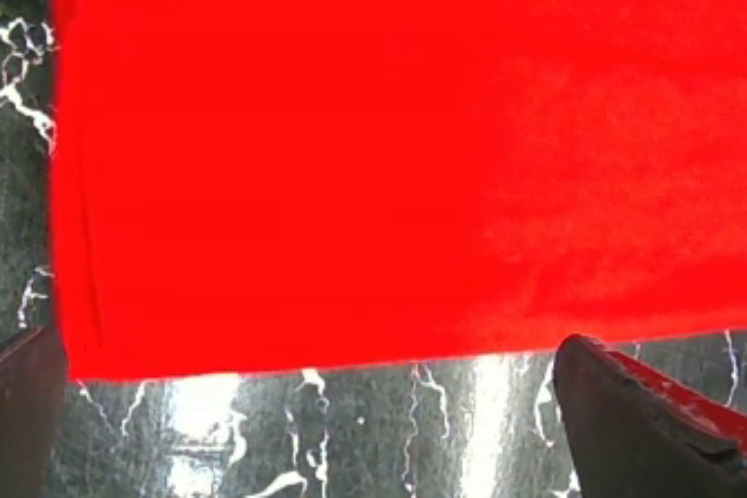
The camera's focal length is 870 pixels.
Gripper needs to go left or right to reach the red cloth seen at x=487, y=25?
right
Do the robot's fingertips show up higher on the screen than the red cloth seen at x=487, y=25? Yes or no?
no
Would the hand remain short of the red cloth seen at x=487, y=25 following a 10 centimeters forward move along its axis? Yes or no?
yes
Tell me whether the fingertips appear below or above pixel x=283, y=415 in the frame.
above
